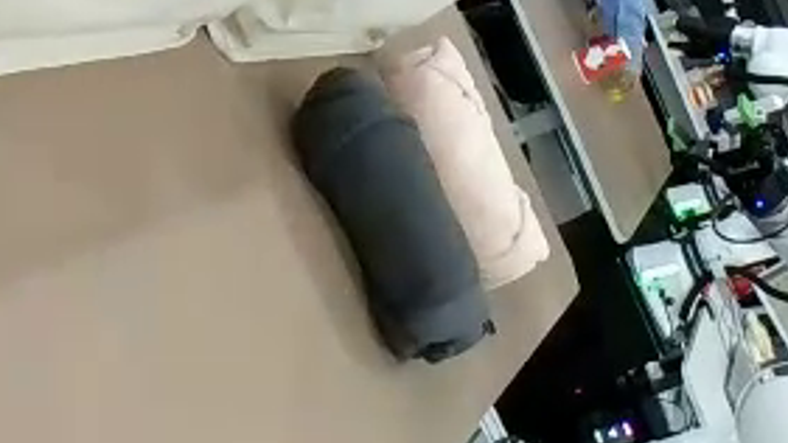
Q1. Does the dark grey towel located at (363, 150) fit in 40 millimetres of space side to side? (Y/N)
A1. N

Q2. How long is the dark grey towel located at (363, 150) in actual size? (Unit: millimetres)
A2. 212 millimetres

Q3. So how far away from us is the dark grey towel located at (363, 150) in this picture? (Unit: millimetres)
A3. 657 millimetres

